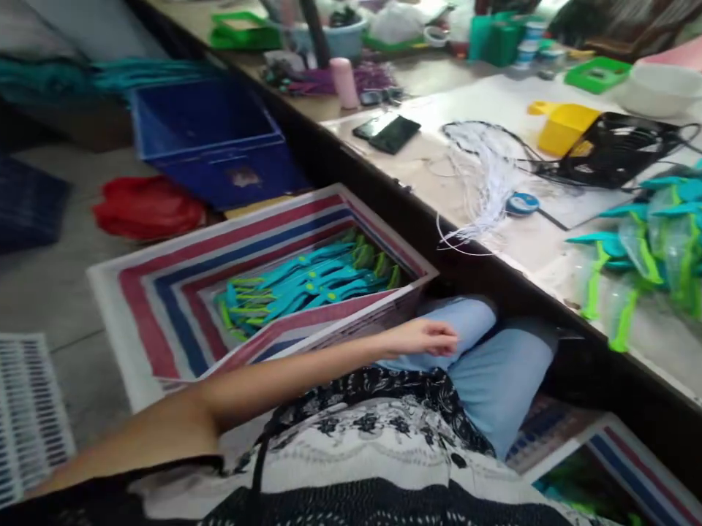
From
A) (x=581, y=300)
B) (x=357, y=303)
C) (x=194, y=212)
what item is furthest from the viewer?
(x=194, y=212)

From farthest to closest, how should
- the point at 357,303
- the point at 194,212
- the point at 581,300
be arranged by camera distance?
the point at 194,212 > the point at 357,303 > the point at 581,300

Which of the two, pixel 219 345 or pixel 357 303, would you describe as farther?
pixel 219 345

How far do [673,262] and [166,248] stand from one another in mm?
1227

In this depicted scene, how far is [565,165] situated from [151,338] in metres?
1.22

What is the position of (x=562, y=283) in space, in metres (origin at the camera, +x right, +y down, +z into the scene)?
(0.365, 0.049, 0.320)

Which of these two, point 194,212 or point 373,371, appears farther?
point 194,212

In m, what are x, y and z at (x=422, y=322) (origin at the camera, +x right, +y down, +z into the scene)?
(0.106, 0.118, 0.332)

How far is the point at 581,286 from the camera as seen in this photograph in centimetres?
30.8

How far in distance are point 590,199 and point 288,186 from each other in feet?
3.34

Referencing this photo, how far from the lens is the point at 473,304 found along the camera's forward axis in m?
0.47

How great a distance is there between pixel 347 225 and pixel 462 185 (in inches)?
27.91

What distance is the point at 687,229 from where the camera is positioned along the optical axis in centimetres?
22.8

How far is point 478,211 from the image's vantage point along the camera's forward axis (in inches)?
16.28

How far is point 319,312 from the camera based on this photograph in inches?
31.74

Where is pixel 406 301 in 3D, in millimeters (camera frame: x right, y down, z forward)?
(239, 217, 964)

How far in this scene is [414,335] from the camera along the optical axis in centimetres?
31.6

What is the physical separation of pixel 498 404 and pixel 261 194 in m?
1.15

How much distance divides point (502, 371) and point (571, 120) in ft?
2.40

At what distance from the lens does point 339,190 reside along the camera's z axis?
91.1cm

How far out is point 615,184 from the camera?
1.177 ft

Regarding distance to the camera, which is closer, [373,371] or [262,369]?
[262,369]

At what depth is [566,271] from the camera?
329 mm
